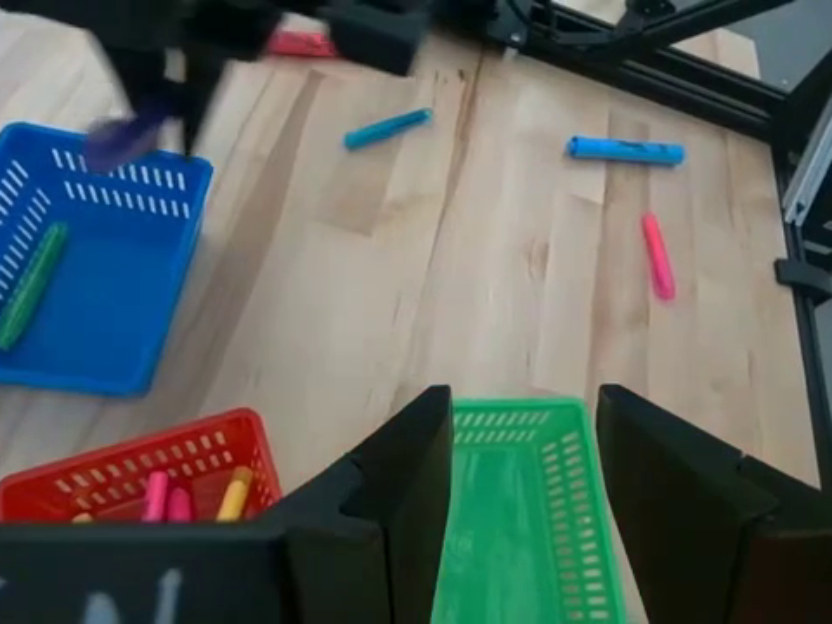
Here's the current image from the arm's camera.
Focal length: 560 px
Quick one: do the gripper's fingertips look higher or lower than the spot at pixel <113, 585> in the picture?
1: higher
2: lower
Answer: 1: higher
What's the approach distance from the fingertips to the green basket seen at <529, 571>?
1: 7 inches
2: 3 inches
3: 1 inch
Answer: 1: 7 inches
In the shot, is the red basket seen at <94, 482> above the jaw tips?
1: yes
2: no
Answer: 2: no
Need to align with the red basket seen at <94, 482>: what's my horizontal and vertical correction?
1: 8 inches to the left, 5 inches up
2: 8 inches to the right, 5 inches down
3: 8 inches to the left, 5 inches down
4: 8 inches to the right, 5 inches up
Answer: 3: 8 inches to the left, 5 inches down
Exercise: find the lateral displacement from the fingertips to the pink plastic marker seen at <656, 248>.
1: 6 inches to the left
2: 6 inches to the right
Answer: 2: 6 inches to the right
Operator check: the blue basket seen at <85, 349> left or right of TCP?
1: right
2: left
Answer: 2: left
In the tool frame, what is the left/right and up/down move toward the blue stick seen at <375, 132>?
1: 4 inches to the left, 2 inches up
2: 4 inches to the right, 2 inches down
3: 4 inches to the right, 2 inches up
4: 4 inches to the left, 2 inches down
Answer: 1: 4 inches to the left, 2 inches up
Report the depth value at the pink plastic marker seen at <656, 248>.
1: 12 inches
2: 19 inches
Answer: 2: 19 inches
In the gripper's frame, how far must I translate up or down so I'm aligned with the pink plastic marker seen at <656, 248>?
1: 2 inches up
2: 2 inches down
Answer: 2: 2 inches down
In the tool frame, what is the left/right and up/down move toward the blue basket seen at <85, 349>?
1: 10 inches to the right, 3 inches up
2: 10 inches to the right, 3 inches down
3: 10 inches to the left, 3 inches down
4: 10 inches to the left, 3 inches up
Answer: 3: 10 inches to the left, 3 inches down
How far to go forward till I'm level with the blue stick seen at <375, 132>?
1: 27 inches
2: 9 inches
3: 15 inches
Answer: 3: 15 inches
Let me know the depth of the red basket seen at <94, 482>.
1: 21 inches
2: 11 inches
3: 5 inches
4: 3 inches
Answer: 2: 11 inches
